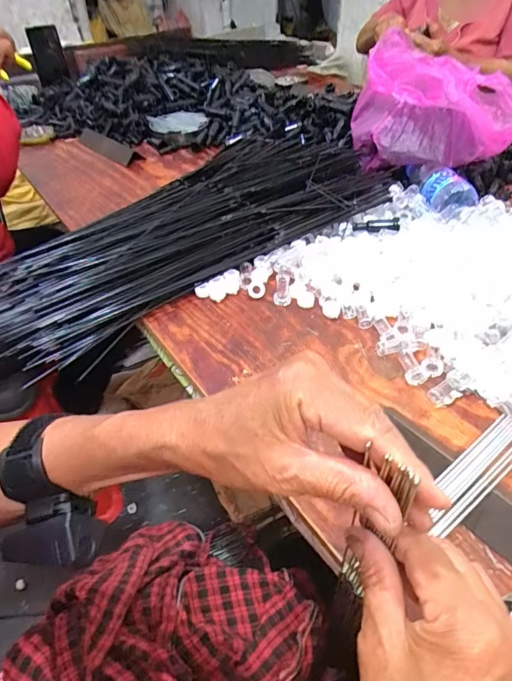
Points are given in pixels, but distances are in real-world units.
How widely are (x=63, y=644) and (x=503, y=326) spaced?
0.53 m

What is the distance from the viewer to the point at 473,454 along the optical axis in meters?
0.38

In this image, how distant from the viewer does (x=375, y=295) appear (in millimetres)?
559

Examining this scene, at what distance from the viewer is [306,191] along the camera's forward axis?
0.67 m

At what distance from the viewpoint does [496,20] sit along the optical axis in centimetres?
113.7

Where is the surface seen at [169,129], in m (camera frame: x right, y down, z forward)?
(-0.197, -0.480, 1.004)

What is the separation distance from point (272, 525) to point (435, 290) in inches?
30.85

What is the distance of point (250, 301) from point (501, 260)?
321 mm

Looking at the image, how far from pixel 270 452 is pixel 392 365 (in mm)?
305

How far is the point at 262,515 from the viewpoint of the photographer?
1110 mm

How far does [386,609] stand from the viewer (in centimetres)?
22.4

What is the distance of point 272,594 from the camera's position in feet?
1.51

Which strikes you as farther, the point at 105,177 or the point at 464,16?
the point at 464,16

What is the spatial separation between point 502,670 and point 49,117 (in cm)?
121.6

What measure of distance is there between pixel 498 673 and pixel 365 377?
0.32m

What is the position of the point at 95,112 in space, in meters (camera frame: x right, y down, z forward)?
(-0.370, -0.525, 1.017)

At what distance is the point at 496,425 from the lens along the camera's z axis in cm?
38.3

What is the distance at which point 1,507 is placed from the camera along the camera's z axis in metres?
0.30

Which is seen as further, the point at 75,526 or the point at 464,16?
the point at 464,16

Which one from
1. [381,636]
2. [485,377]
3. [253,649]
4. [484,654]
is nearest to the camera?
[484,654]

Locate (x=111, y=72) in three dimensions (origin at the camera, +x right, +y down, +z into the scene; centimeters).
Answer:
(-37.4, -69.4, 114.2)

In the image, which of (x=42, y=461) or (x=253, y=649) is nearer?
(x=42, y=461)

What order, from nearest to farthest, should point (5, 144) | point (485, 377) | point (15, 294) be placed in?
point (485, 377)
point (15, 294)
point (5, 144)
